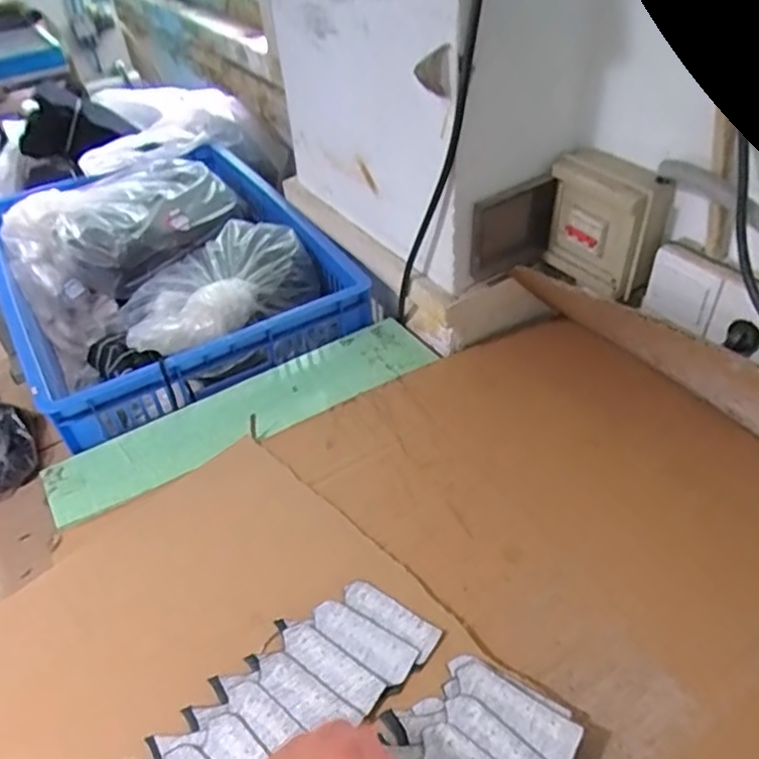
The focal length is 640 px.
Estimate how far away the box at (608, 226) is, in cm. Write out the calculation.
Edges: (621, 159), (580, 285)
True size ≈ 16.9 cm
Apparent size = √((621 - 580)² + (285 - 159)²) = 133 px
Depth = focal length × true size / apparent size = 640 × 16.9 / 133 = 81.3 cm
